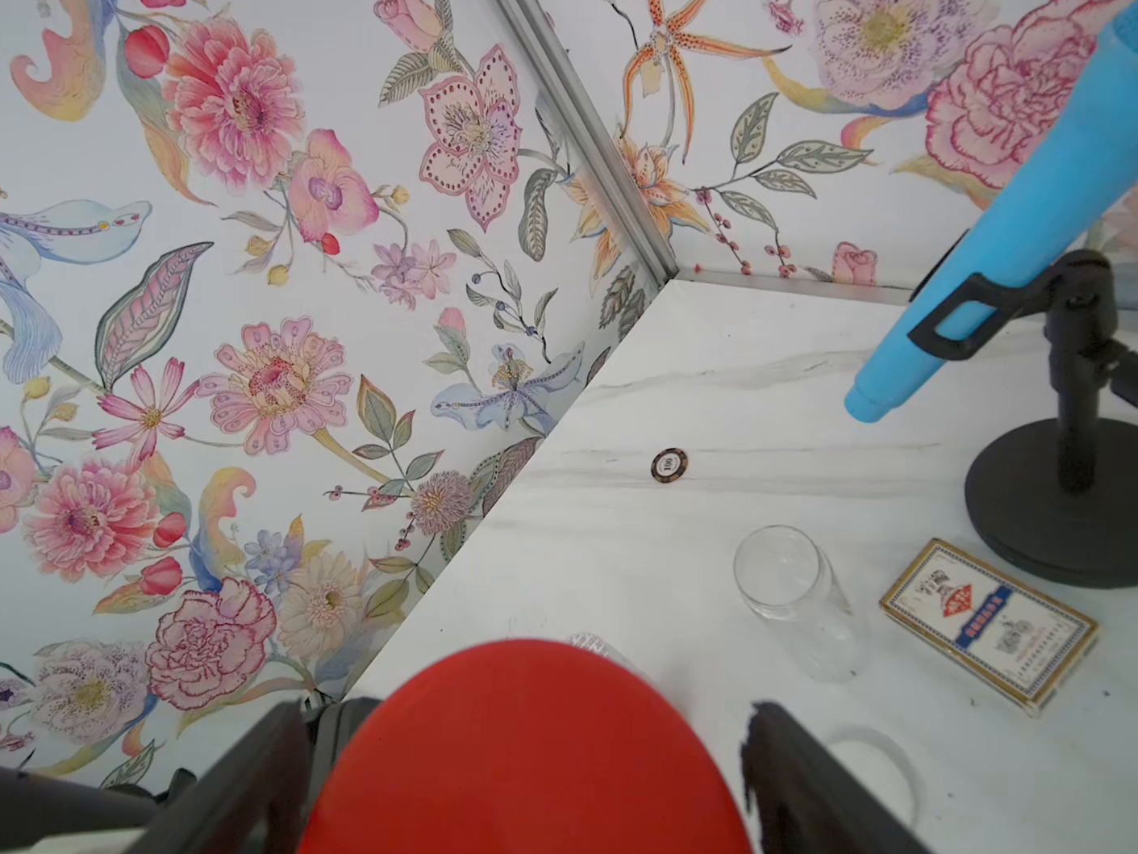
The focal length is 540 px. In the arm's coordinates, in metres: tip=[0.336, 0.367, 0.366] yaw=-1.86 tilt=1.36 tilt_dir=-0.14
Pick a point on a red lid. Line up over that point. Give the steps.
Red lid: pixel (525, 807)
Going straight down, the gripper lands at: (529, 743)
Offset right in the picture ≈ 0.009 m
Offset up in the picture ≈ -0.014 m
Picture right, in the arm's axes = (cos(yaw), sin(yaw)) = (cos(-1.86), sin(-1.86)) = (-0.285, -0.958)
Picture up, in the arm's axes = (-sin(yaw), cos(yaw)) = (0.958, -0.285)
Move = offset right · picture right + offset up · picture up = 0.009 · (-0.285, -0.958) + (-0.014) · (0.958, -0.285) = (-0.016, -0.005) m
Goal = tip + move = (0.336, 0.367) + (-0.016, -0.005) = (0.320, 0.362) m
Distance to move = √((-0.016)² + (-0.005)²) = 0.017 m
Lined up before the move (within 0.02 m)? 0.017 < 0.02, so yes
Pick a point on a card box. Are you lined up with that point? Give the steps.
Card box: pixel (989, 625)
Going straight down, the gripper lands at: (529, 743)
Offset right in the picture ≈ 0.117 m
Offset up in the picture ≈ 0.141 m
Picture right, in the arm's axes = (cos(yaw), sin(yaw)) = (cos(-1.86), sin(-1.86)) = (-0.285, -0.958)
Picture up, in the arm's axes = (-sin(yaw), cos(yaw)) = (0.958, -0.285)
Move = offset right · picture right + offset up · picture up = 0.117 · (-0.285, -0.958) + 0.141 · (0.958, -0.285) = (0.102, -0.152) m
Goal = tip + move = (0.336, 0.367) + (0.102, -0.152) = (0.438, 0.215) m
Distance to move = √(0.102² + (-0.152)²) = 0.183 m
Lined up (within 0.02 m)? 0.183 ≥ 0.02, so no
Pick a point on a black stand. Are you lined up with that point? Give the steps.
Black stand: pixel (1090, 508)
Going straight down, the gripper lands at: (529, 743)
Offset right in the picture ≈ 0.198 m
Offset up in the picture ≈ 0.187 m
Picture right, in the arm's axes = (cos(yaw), sin(yaw)) = (cos(-1.86), sin(-1.86)) = (-0.285, -0.958)
Picture up, in the arm's axes = (-sin(yaw), cos(yaw)) = (0.958, -0.285)
Move = offset right · picture right + offset up · picture up = 0.198 · (-0.285, -0.958) + 0.187 · (0.958, -0.285) = (0.123, -0.243) m
Goal = tip + move = (0.336, 0.367) + (0.123, -0.243) = (0.459, 0.124) m
Distance to move = √(0.123² + (-0.243)²) = 0.272 m
Lined up (within 0.02 m)? 0.272 ≥ 0.02, so no
